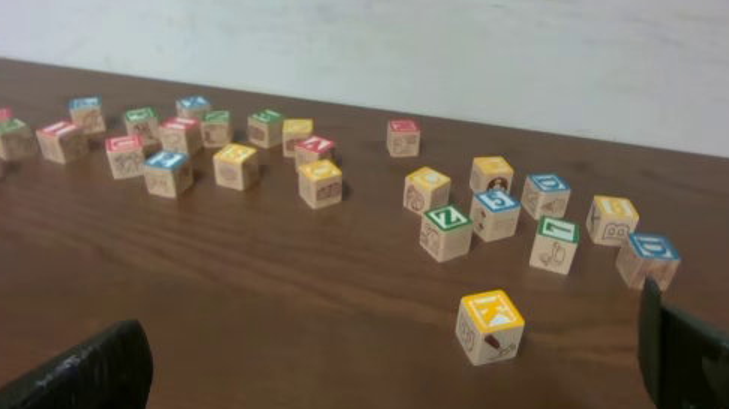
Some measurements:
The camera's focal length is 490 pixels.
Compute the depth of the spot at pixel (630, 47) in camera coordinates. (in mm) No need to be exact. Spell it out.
five hundred twenty-five millimetres
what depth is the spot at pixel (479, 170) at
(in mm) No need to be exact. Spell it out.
four hundred fifty-six millimetres
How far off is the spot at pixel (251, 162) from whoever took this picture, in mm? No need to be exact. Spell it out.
four hundred fifty-nine millimetres
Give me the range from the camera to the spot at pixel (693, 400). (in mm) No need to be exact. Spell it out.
eighty millimetres
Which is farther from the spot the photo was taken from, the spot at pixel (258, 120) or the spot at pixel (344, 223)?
the spot at pixel (258, 120)
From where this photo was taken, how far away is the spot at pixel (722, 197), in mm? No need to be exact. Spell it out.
four hundred eighty-five millimetres
